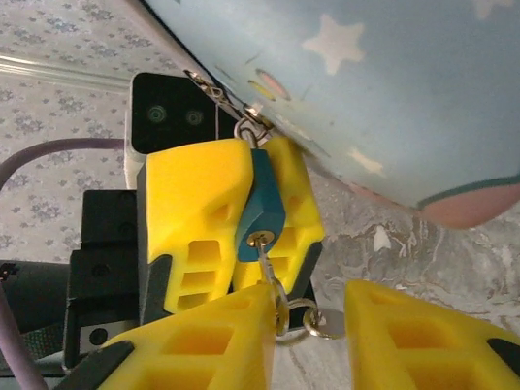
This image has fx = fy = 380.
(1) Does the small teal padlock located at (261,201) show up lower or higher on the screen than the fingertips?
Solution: The small teal padlock located at (261,201) is higher in the image.
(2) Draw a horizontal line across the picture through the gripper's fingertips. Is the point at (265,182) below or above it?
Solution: In the picture, the point at (265,182) is above the gripper's fingertips.
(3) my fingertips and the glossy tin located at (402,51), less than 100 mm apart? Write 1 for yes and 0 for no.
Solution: 1
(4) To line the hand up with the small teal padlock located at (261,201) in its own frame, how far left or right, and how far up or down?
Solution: Move the gripper 1.2 cm left and 2.1 cm up.
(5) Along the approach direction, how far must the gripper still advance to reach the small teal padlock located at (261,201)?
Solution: Still 1.3 cm.
